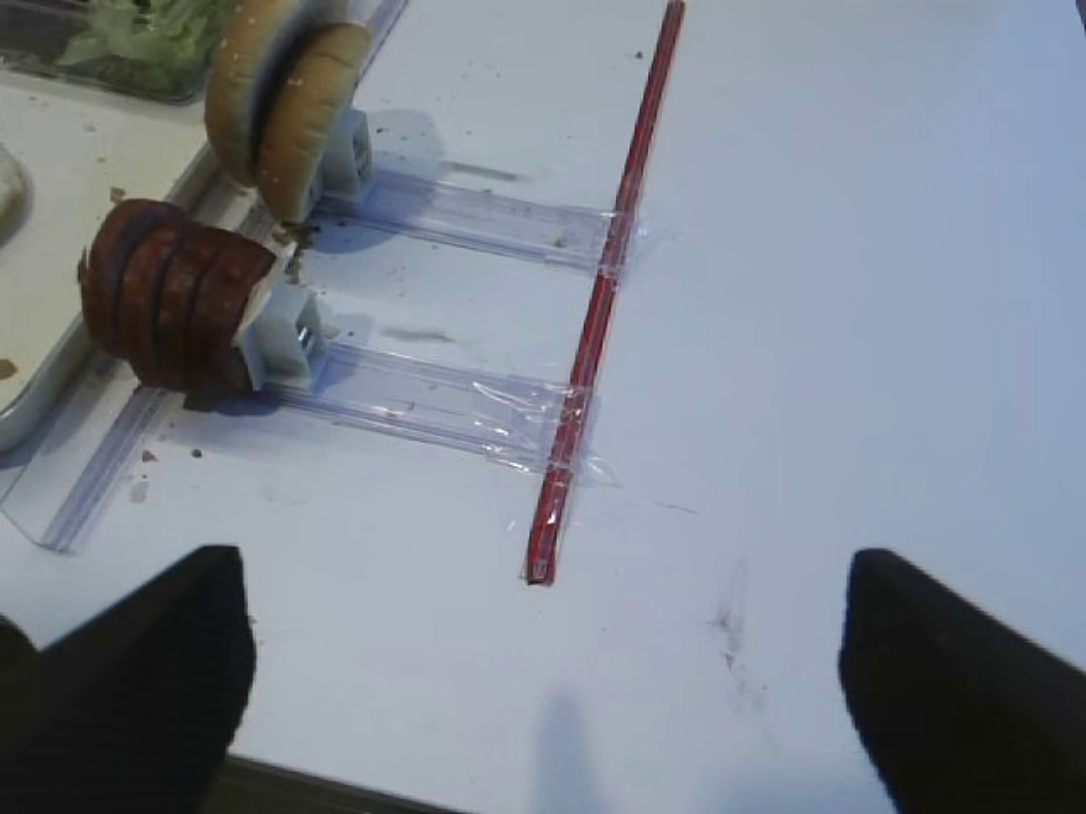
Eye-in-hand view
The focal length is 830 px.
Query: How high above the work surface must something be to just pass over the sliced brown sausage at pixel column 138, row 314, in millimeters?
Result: 64
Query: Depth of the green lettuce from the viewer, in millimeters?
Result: 412
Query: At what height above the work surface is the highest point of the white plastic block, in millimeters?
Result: 56
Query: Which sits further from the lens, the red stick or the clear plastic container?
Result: clear plastic container
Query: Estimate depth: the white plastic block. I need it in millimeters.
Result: 310
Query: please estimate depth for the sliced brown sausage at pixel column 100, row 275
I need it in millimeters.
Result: 286
